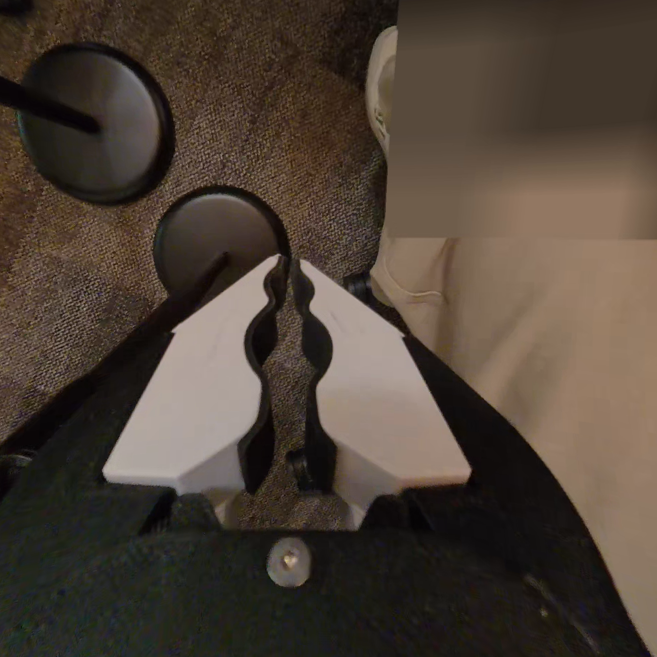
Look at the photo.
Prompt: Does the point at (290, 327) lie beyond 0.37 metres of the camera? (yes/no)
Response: Yes.

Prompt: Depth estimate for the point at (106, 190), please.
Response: 0.596 metres.

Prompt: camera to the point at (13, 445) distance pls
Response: 0.132 metres.

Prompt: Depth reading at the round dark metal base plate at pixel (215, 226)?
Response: 0.642 metres.

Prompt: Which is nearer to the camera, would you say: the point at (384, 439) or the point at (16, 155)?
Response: The point at (384, 439).

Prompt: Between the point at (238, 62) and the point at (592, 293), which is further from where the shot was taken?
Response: The point at (238, 62).

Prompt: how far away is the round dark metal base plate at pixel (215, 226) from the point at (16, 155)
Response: 0.352 metres.

